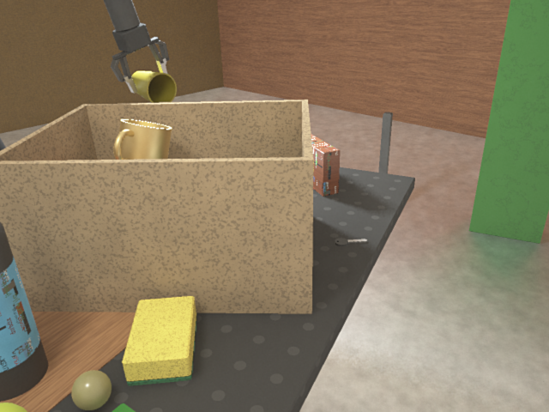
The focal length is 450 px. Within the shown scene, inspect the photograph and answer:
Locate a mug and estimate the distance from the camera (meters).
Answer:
(141,141), 0.689 meters

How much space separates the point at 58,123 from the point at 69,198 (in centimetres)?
21.3

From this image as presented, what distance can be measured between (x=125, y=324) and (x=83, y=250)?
0.373 ft

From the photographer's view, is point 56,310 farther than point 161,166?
Yes

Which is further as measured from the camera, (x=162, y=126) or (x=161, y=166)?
(x=162, y=126)

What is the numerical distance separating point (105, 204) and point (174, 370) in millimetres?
214

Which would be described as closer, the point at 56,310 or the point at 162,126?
the point at 56,310

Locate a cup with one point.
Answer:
[157, 87]

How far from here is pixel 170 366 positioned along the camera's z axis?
19.79 inches

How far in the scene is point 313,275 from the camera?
698 millimetres

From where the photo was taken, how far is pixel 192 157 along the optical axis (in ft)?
2.73

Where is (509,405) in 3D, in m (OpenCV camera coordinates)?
(0.617, 0.525, 1.201)

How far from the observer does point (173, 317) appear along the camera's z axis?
0.56m

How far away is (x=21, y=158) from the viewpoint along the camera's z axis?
610 millimetres

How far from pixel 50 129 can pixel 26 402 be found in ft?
1.26

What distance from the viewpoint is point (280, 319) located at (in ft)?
1.99

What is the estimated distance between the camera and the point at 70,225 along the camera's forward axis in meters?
0.57

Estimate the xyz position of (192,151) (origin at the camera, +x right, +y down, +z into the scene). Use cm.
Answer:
(-15.0, -9.9, 82.7)

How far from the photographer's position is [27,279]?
0.61 metres

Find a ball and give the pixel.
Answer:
[91,390]
